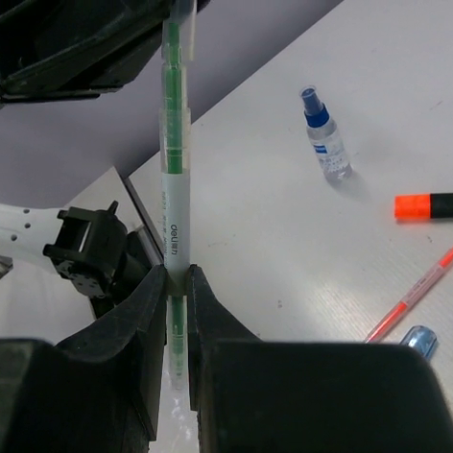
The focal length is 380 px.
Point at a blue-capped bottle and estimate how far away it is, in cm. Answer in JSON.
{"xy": [326, 134], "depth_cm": 39.8}
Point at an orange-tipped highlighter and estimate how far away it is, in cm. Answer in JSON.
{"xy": [442, 204], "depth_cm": 35.9}
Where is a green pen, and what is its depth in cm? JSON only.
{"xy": [175, 192], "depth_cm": 12.7}
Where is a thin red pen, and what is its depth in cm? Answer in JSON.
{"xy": [419, 288], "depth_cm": 34.0}
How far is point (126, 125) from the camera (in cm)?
68.5
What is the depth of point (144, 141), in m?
0.717
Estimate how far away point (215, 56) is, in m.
0.670
